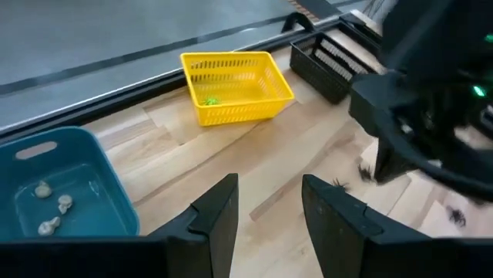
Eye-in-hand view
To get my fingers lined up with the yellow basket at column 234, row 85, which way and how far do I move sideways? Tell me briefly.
Should be 36 mm to the left.
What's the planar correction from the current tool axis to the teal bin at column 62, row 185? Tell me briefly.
Shift it 220 mm to the left and 86 mm down.
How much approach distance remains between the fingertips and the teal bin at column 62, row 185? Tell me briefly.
Something like 147 mm.
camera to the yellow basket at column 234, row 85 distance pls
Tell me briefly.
441 mm.
